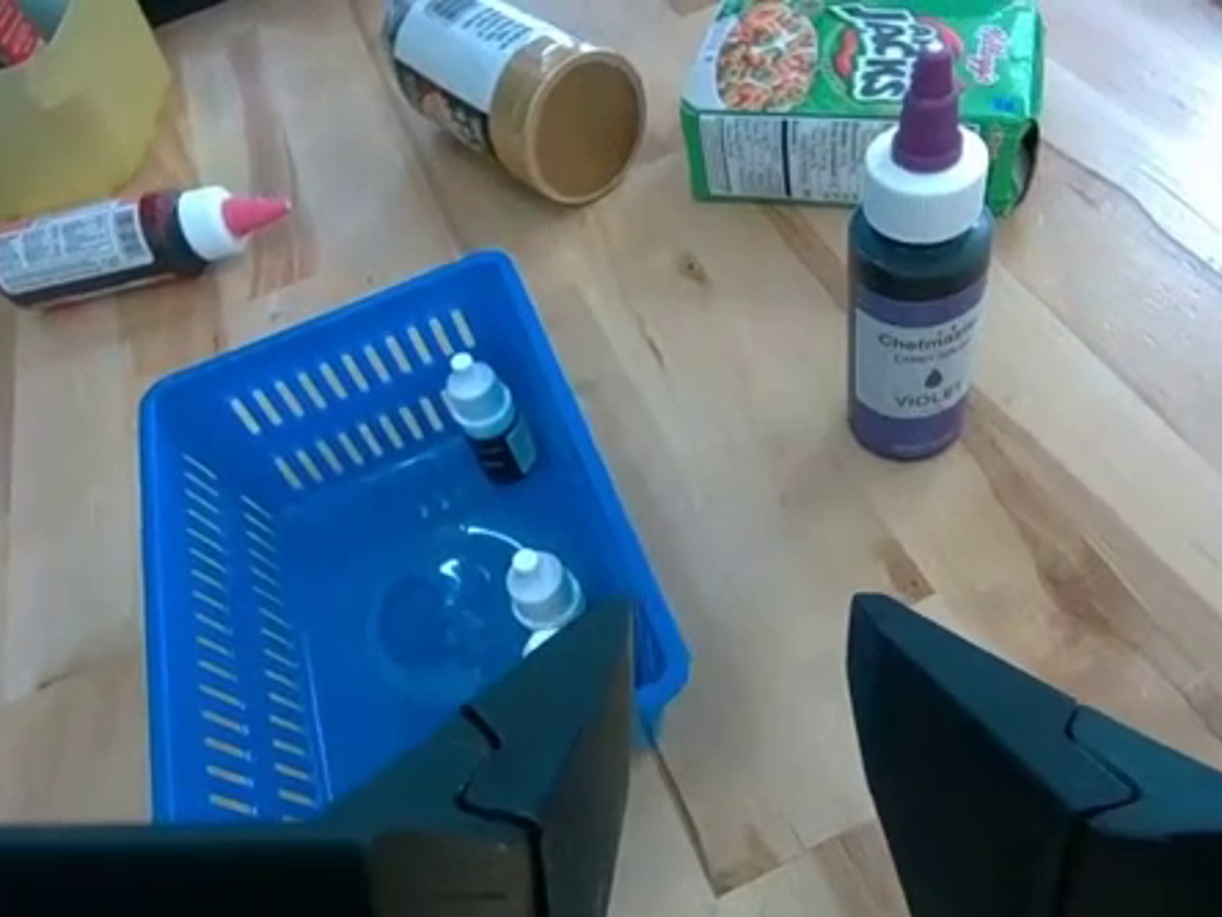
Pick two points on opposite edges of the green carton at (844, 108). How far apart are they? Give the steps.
Real size ≈ 12.2 cm
Endpoints: (681, 108), (1041, 108)
Apparent size = 1041 − 681 = 360 px
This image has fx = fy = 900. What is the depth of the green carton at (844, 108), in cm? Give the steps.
Depth = focal length × real size ÷ apparent size = 900 × 12.2 ÷ 360 = 30.5 cm
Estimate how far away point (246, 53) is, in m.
0.486
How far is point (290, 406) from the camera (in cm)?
27.1
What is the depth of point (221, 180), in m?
0.418
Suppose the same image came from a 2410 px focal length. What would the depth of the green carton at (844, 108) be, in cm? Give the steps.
Depth = focal length × real size ÷ apparent size = 2410 × 12.2 ÷ 360 = 81.7 cm
